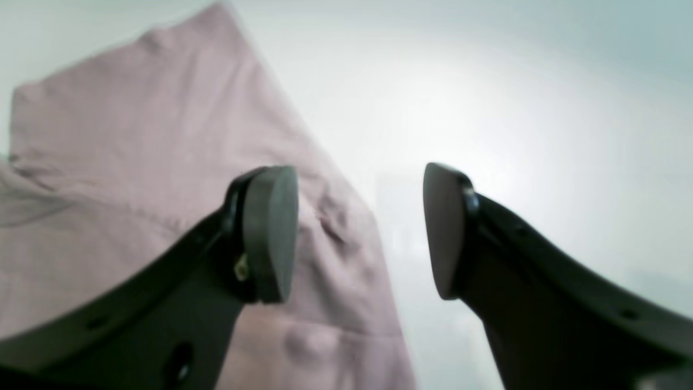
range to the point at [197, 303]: 7.1cm
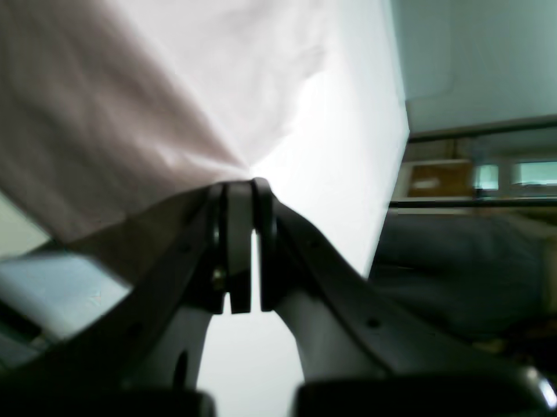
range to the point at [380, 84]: 59.9cm
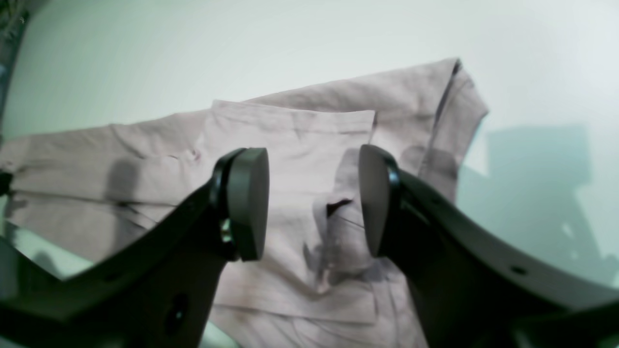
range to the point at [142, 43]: 35.6cm
